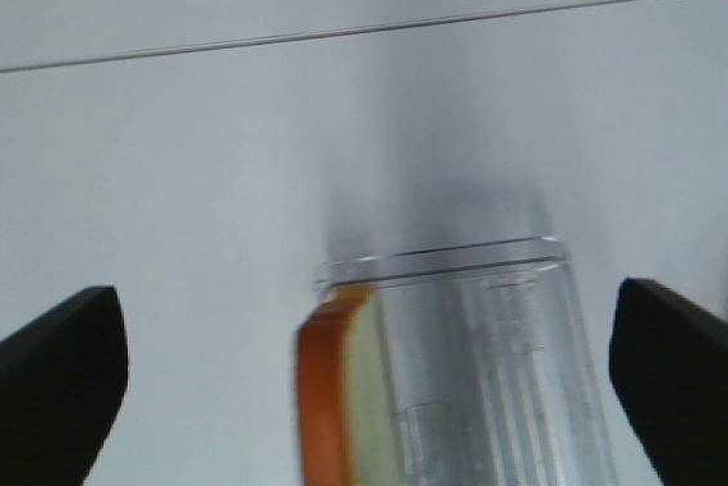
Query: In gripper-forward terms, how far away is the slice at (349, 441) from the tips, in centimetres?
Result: Roughly 9.0 centimetres.
